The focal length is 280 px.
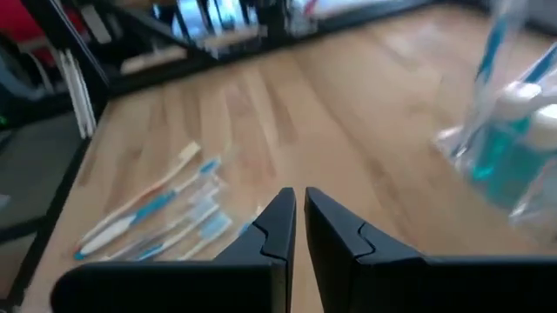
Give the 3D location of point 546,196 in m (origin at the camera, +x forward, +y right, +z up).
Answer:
(0.203, 0.197, -0.031)

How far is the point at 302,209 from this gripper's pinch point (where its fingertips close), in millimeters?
180

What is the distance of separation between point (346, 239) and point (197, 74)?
543 millimetres

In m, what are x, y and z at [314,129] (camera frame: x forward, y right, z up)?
(0.369, 0.049, 0.031)

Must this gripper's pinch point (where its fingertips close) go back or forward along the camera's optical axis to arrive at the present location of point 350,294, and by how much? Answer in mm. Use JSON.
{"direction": "back", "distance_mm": 45}

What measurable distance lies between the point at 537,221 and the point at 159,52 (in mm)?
682

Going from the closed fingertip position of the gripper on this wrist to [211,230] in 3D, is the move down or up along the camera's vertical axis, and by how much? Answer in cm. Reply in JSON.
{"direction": "down", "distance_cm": 6.0}

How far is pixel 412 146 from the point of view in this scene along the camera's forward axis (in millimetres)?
315

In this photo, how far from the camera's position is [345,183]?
0.975 ft

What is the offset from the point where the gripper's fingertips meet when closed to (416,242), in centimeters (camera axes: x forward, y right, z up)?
(12.9, 10.8, -5.7)

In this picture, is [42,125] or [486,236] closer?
[486,236]

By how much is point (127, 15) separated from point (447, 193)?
536 mm

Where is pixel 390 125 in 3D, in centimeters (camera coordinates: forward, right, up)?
(34.7, 14.0, 3.5)

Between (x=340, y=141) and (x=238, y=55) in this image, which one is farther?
(x=238, y=55)

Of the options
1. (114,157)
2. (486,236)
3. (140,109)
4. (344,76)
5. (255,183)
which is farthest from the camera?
(140,109)

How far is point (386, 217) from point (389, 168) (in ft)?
0.205

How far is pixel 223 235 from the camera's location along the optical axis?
0.920 ft

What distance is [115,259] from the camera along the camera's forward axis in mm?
280

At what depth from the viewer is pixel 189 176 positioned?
350mm

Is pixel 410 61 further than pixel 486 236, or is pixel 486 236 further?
pixel 410 61

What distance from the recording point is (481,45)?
43.3 centimetres

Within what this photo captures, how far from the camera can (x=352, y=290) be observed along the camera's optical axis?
6.2 centimetres

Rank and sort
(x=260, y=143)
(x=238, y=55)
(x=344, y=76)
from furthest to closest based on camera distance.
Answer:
(x=238, y=55), (x=344, y=76), (x=260, y=143)

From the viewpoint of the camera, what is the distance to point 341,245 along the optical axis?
0.067m

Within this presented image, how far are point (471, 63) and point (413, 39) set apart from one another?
4.59 inches

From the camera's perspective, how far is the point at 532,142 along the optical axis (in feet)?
0.640

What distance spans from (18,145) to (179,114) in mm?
299
